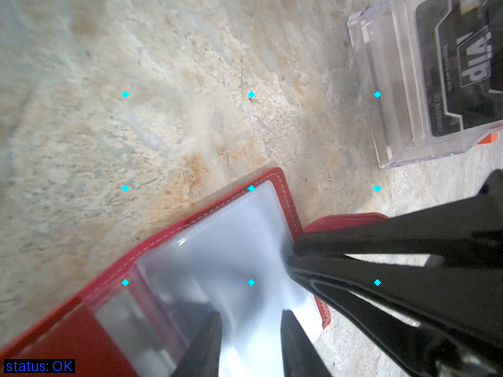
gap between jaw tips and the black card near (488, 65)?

20.3 cm.

